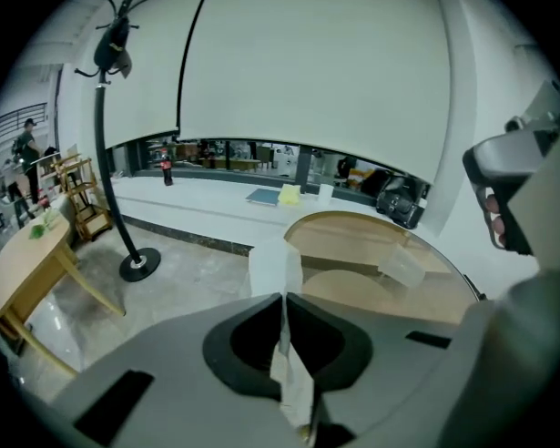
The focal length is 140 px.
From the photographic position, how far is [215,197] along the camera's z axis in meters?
0.678

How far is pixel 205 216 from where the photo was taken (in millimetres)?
749

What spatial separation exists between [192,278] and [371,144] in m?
1.220

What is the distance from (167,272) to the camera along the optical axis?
0.639 metres

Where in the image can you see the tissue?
[275, 267]

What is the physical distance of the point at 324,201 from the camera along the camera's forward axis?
72.7 cm

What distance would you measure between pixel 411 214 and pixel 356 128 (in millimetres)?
559

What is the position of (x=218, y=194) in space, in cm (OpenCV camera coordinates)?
(-33.6, -16.2, 70.7)

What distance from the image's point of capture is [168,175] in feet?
2.412

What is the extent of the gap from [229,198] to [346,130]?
0.708m

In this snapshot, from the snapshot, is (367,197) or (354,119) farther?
(367,197)

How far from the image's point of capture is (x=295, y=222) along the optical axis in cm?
38.2

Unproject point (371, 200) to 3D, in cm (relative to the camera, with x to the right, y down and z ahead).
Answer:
(64.4, -16.8, 86.3)

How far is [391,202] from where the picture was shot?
26.80 inches

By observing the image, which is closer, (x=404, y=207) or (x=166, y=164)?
(x=404, y=207)

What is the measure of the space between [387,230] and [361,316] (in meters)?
0.576

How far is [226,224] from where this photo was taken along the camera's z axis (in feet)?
2.480

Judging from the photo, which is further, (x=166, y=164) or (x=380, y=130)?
(x=166, y=164)
